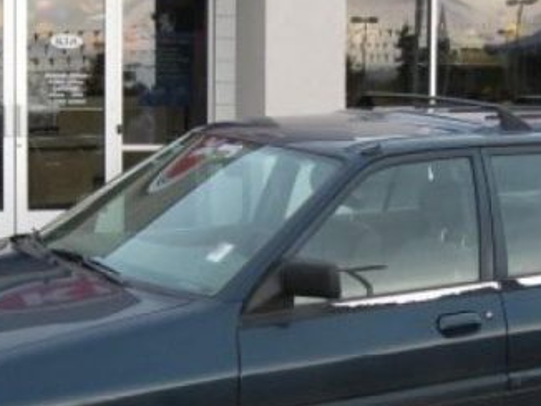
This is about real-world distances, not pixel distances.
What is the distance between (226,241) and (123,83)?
774 cm

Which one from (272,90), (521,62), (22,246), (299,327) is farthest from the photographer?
(521,62)

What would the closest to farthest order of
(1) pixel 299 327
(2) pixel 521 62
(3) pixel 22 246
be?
(1) pixel 299 327
(3) pixel 22 246
(2) pixel 521 62

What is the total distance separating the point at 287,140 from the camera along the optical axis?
5.00 meters

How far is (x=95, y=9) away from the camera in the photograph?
11938 millimetres

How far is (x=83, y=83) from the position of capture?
39.2ft

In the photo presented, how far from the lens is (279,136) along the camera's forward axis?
5.08 m

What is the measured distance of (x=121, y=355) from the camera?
399cm

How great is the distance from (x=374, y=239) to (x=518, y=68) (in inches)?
364

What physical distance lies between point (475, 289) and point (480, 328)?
157 millimetres

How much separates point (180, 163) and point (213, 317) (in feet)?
4.09

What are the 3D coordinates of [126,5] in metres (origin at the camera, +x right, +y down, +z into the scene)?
(-1.38, -1.90, 12.11)

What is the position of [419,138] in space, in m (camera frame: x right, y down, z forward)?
(0.57, -0.25, 4.89)

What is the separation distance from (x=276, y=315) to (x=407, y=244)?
692 millimetres

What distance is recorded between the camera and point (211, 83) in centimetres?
1231

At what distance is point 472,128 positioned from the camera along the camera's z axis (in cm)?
513

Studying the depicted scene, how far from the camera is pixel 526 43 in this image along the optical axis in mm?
13476

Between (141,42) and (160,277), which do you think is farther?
(141,42)

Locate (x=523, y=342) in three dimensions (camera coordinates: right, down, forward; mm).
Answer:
(951, 524, 4786)

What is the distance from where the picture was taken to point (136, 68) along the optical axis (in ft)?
39.9

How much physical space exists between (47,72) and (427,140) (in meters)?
7.49

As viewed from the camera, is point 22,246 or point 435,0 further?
point 435,0
